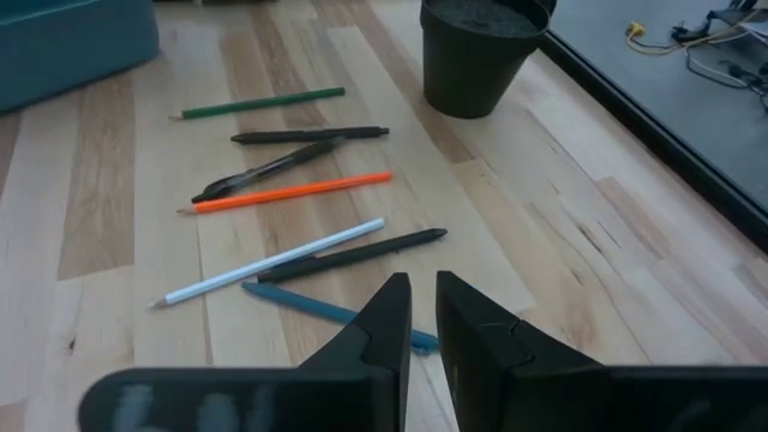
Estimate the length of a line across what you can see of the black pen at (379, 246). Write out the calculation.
True size ≈ 14.5 cm
Edges: (258, 278), (445, 230)
Apparent size = √((445 − 258)² + (278 − 230)²) = 193 px
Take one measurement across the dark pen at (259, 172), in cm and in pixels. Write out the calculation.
True size ≈ 14.1 cm
Edges: (192, 201), (342, 137)
Apparent size = √((342 − 192)² + (201 − 137)²) = 163 px
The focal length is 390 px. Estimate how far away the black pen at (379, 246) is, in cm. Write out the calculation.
Depth = focal length × true size / apparent size = 390 × 14.5 / 193 = 29.3 cm
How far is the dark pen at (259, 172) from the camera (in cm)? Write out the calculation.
Depth = focal length × true size / apparent size = 390 × 14.1 / 163 = 33.7 cm
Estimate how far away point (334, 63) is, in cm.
45.4
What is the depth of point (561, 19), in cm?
271.4
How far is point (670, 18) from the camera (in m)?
2.908
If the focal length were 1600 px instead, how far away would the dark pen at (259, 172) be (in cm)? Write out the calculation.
Depth = focal length × true size / apparent size = 1600 × 14.1 / 163 = 138.4 cm
